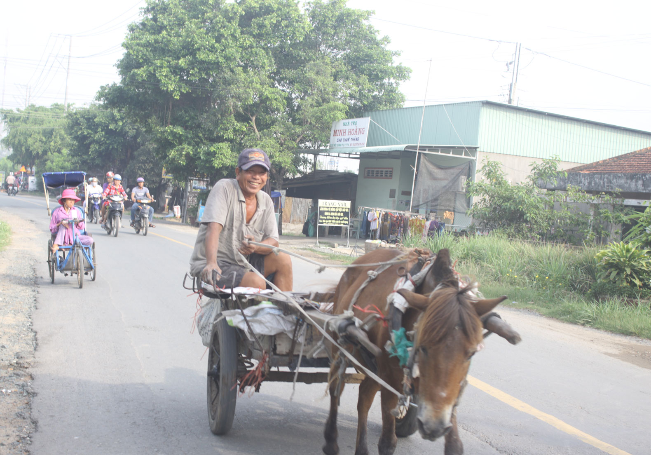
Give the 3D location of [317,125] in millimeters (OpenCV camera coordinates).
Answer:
(-382, -4636, 23688)

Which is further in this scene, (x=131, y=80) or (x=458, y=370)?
(x=131, y=80)

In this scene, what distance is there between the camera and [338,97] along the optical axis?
25.7m

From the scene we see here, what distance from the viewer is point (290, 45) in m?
26.0

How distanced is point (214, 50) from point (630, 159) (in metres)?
17.0

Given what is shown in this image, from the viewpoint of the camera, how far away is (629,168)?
623 inches

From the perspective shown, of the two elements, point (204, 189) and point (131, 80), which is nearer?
point (131, 80)

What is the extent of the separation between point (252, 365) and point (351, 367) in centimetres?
84

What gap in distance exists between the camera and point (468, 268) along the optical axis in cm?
1151

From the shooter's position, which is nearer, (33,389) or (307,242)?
(33,389)

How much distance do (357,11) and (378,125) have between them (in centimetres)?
787

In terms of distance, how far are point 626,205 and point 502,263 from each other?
483 centimetres

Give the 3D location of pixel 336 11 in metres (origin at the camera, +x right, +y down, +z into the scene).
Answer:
(0.58, -11.38, 27.59)

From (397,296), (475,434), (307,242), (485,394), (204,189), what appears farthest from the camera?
(204,189)

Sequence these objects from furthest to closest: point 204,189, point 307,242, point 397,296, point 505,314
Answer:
point 204,189 > point 307,242 > point 505,314 > point 397,296

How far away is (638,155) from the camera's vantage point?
17422 mm

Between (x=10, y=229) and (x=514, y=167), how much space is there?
17.9 metres

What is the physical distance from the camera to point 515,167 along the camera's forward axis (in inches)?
808

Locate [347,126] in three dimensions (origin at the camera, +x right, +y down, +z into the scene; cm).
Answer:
(95, -440, 2286)

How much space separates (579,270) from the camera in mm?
9969

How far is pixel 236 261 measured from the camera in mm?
4141

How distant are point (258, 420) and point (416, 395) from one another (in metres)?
2.08

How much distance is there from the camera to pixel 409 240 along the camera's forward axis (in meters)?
14.8
